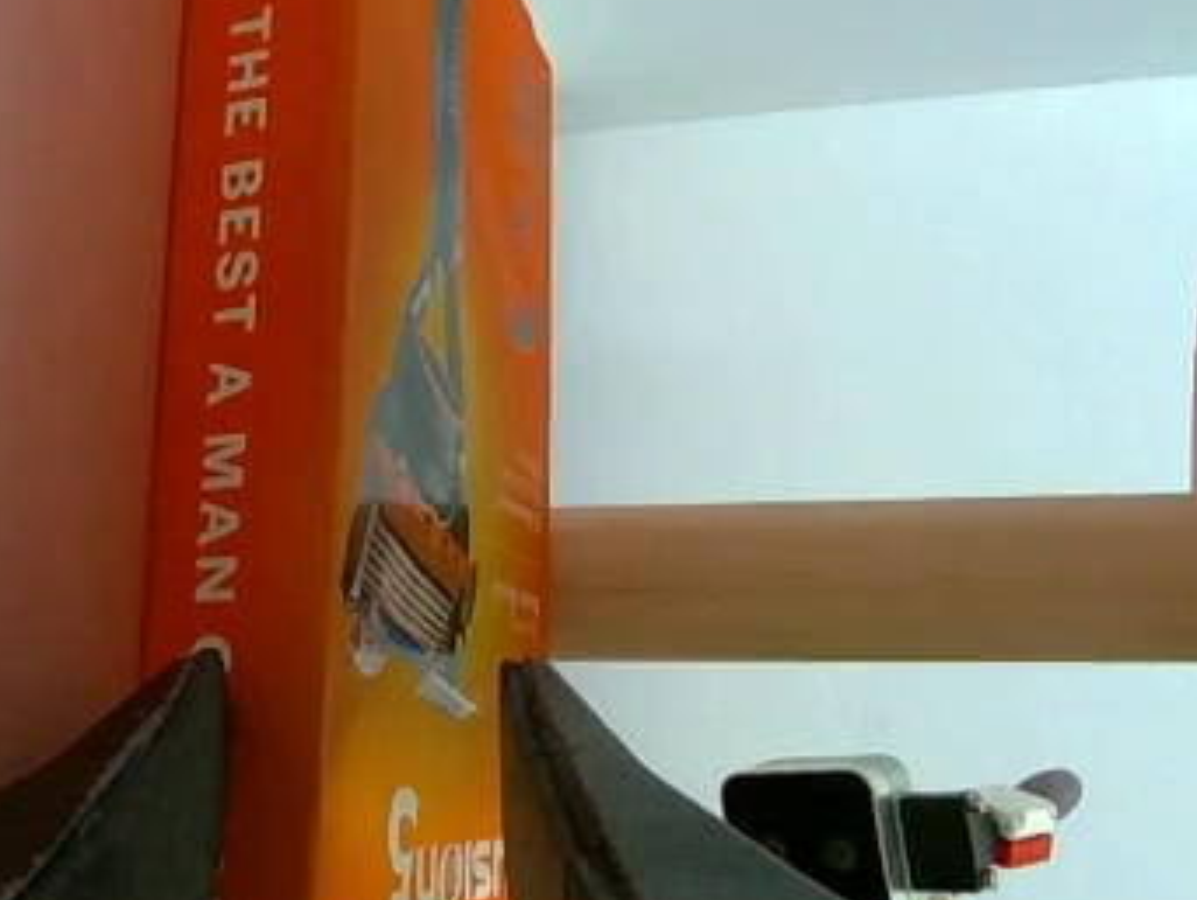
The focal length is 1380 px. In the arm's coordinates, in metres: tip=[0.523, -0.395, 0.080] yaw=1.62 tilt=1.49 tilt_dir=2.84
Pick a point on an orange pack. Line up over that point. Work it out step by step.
Orange pack: at (344, 541)
Spot straight below the gripper: (329, 679)
Offset right in the image ≈ 0.000 m
Offset up in the image ≈ 0.015 m
Image right, in the arm's axes = (cos(yaw), sin(yaw)) = (cos(1.62), sin(1.62)) = (-0.049, 0.999)
Image up, in the arm's axes = (-sin(yaw), cos(yaw)) = (-0.999, -0.049)
Move = offset right × image right + offset up × image up = 0.000 × (-0.049, 0.999) + 0.015 × (-0.999, -0.049) = (-0.015, -0.001) m
Goal = tip + move = (0.523, -0.395) + (-0.015, -0.001) = (0.508, -0.396) m
Length of the move = √((-0.015)² + (-0.001)²) = 0.015 m
Lined up to begin with (within 0.02 m)? 0.015 < 0.02, so yes
